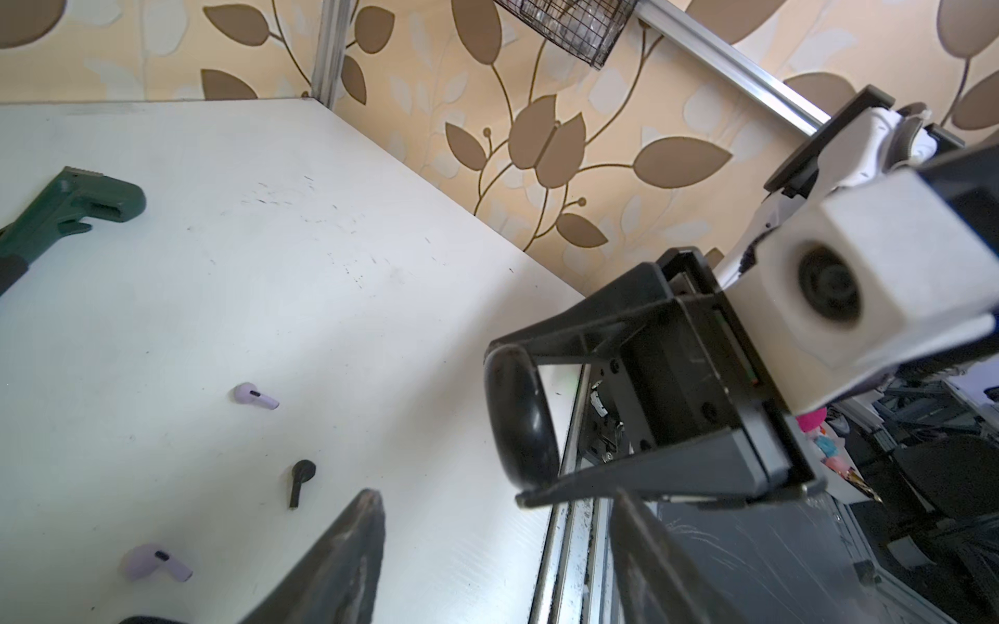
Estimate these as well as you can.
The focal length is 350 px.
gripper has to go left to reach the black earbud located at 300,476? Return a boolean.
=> true
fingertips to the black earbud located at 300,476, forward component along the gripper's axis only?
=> 12.6 centimetres in the pointing direction.
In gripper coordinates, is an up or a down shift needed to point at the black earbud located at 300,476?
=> Move down.
